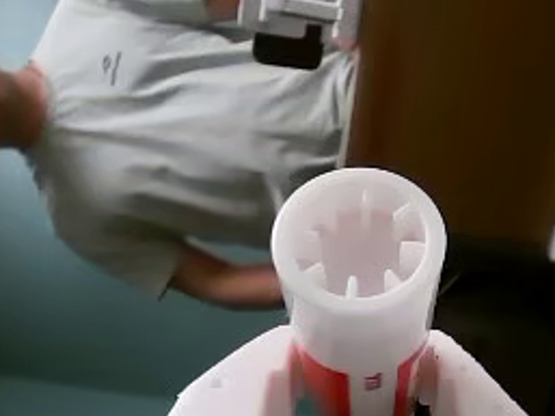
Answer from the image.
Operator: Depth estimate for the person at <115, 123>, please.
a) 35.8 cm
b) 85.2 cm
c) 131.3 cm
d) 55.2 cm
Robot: c
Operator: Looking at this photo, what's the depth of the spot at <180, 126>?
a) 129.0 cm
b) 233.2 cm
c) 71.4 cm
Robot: a
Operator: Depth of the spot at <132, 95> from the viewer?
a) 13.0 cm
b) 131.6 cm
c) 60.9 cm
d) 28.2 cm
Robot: b
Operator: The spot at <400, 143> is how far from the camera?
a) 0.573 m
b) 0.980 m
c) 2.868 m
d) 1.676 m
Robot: b
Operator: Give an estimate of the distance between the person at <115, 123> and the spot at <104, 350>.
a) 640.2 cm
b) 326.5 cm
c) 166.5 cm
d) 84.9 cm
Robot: b
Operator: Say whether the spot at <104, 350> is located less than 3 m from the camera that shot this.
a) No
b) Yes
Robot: a
